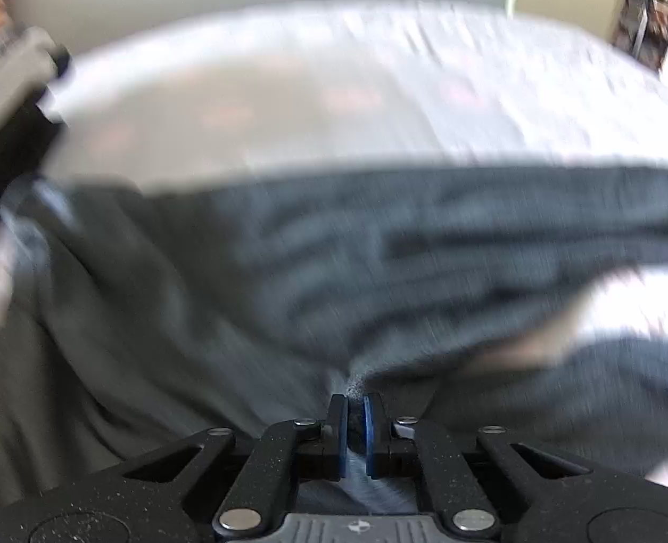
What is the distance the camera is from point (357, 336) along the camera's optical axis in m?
0.232

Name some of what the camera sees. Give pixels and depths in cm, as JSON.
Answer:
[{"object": "dark grey garment", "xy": [303, 273], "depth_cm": 26.0}]

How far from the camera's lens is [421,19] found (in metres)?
0.828

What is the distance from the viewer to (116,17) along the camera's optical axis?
4.291 feet

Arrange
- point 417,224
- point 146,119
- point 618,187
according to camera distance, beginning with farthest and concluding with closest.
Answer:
point 146,119
point 618,187
point 417,224

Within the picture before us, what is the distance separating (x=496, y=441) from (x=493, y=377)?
14.9 centimetres

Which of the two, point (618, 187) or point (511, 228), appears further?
point (618, 187)

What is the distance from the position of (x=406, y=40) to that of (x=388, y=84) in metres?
0.266

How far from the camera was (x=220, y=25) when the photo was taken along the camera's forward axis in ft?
2.776

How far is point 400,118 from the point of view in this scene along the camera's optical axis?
1.413 feet

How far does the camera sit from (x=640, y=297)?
0.255m

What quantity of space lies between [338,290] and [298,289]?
2.6 centimetres

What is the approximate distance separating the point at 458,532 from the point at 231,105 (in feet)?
1.677

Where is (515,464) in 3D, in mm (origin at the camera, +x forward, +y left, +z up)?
(70, -38, -40)

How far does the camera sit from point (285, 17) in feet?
2.770

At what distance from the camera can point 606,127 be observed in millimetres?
456

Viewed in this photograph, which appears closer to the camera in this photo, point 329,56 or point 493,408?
point 493,408

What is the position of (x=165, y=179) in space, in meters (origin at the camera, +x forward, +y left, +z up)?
(0.364, 0.168, 0.094)
